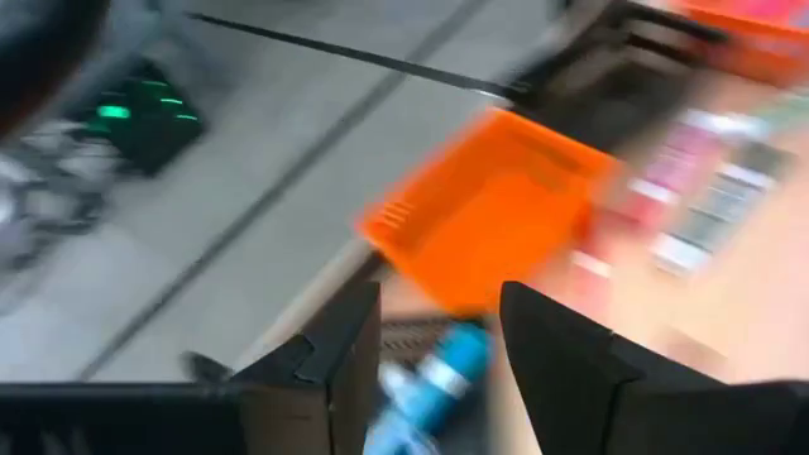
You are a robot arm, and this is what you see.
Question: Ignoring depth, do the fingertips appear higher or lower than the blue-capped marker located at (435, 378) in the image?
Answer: In the image, the fingertips appear higher than the blue-capped marker located at (435, 378).

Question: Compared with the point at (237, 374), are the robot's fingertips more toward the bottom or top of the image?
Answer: The robot's fingertips are nearer the top of the image than the point at (237, 374).

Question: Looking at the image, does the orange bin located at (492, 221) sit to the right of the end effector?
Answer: Yes.

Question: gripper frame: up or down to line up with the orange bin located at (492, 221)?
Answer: It's down in the gripper's frame.

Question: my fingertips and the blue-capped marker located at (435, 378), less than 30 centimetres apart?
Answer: Yes.

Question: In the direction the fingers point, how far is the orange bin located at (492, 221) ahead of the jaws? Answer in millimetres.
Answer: I'd say 225 millimetres.

